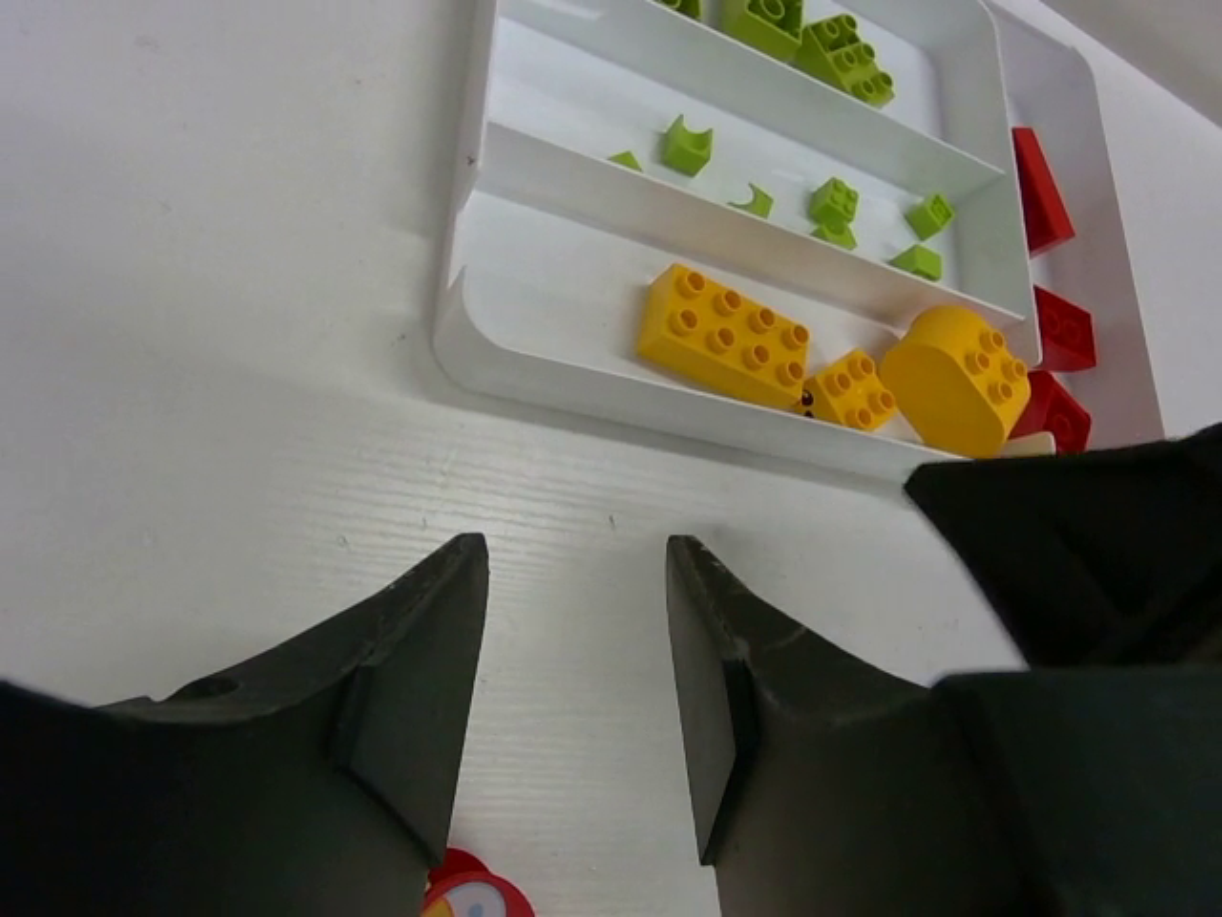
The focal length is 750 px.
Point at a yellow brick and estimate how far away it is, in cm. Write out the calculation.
Position in the image: (707, 333)
Opposite edges: (647, 304), (803, 376)
Size in pixels = √((803 - 647)² + (376 - 304)²) = 172 px
True size ≈ 6.5 cm
Distance = focal length · true size / size in pixels = 750 · 6.5 / 172 = 28.3 cm
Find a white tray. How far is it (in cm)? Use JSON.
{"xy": [562, 237], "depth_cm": 27.6}
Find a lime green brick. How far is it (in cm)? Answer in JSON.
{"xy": [923, 262], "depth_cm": 34.4}
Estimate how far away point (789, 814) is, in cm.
6.0
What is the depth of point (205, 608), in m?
0.197
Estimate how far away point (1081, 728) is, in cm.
3.3
